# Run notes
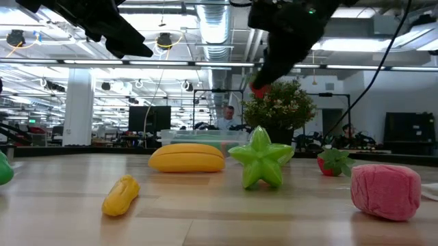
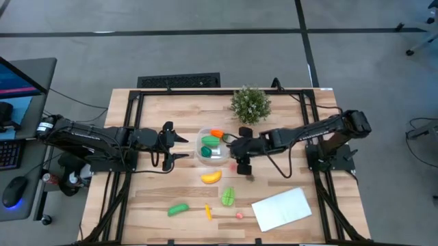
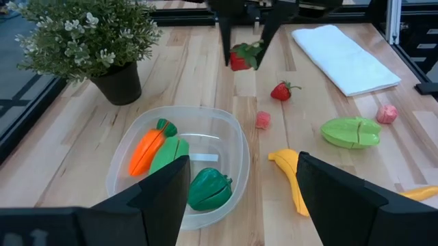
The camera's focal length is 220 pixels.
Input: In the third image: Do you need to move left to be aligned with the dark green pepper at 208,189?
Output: yes
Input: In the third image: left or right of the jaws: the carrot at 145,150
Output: left
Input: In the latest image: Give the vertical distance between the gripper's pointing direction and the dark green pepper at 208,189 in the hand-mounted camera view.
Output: down 0.101 m
